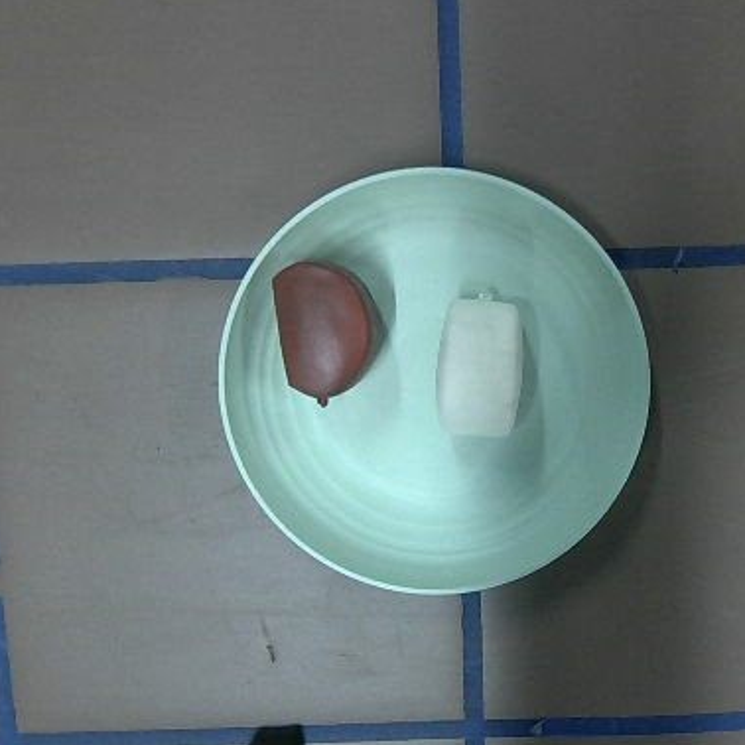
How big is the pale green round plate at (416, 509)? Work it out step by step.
Physical size: about 19.9 cm
Edge pixels: (219, 380), (649, 380)
Size in the image = 649 - 219 = 430 px
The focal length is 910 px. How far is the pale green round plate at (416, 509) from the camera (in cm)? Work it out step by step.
Depth = focal length * physical size / size in the image = 910 * 19.9 / 430 = 42.1 cm
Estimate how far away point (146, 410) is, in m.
0.451
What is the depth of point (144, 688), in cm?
47.2
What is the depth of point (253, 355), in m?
0.430
